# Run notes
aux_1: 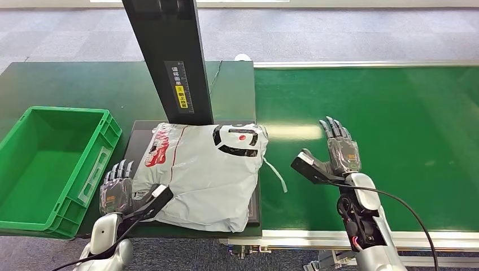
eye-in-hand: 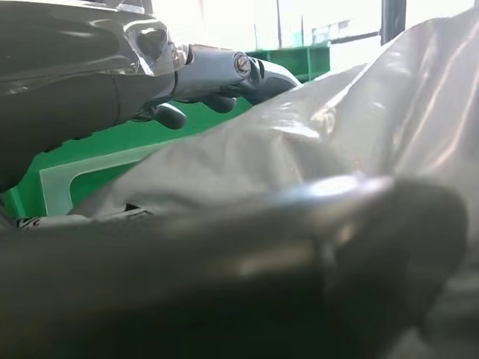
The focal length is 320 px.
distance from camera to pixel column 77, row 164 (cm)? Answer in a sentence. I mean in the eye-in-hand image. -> The camera depth at pixel column 77, row 164 is 22.4 centimeters.
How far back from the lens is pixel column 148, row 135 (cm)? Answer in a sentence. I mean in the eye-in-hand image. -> Pixel column 148, row 135 lies at roughly 24.9 centimeters from the camera.
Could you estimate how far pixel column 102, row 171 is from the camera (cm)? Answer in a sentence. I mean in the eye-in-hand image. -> Pixel column 102, row 171 lies at roughly 23.5 centimeters from the camera.
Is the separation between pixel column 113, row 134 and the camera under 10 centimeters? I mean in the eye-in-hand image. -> No
